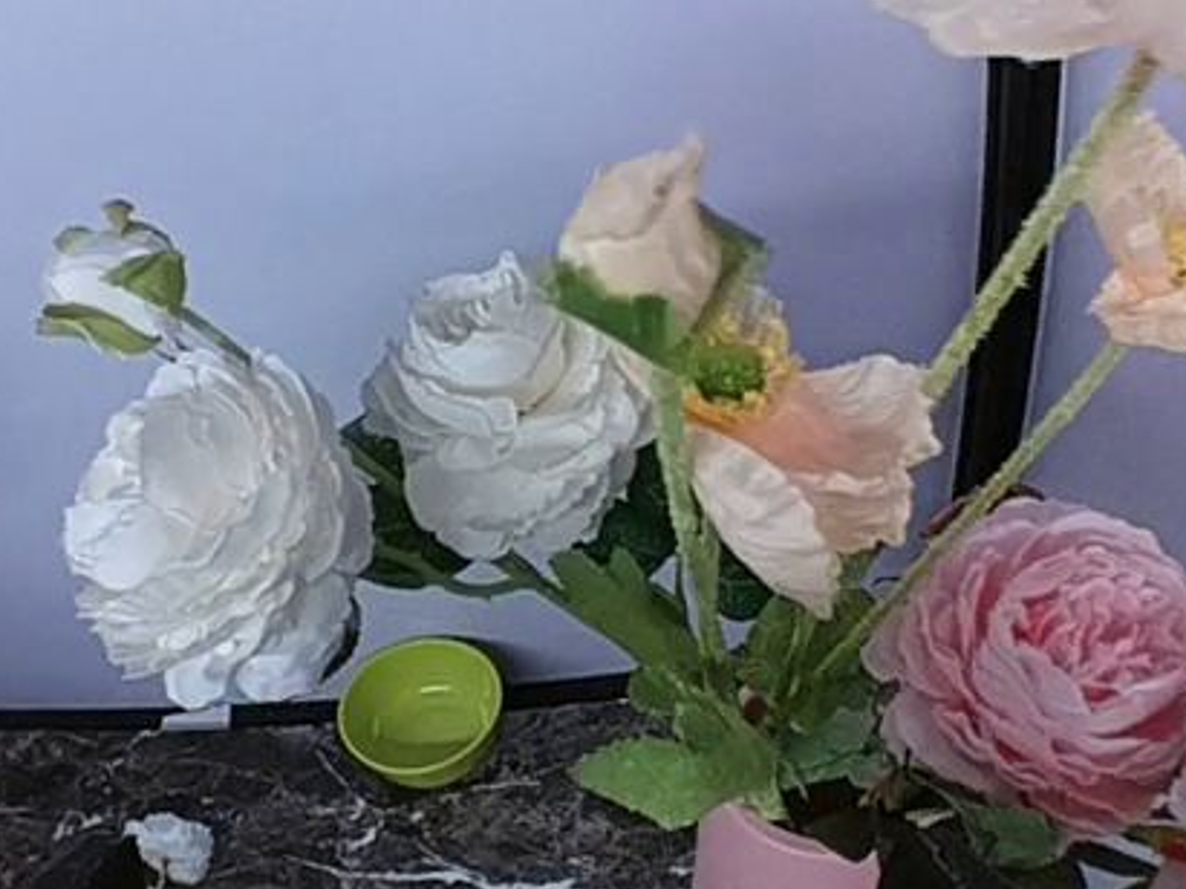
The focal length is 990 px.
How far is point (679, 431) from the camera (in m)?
0.14
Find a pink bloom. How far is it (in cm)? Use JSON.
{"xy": [1046, 653], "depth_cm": 16.1}
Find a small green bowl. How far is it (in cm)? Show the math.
Location: (416, 717)
Edge pixels: (339, 714), (497, 714)
Size in pixels = 497 - 339 = 158 px
True size ≈ 10.9 cm
Depth = focal length * true size / size in pixels = 990 * 10.9 / 158 = 68.3 cm
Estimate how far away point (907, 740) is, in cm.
17.2
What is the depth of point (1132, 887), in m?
0.16
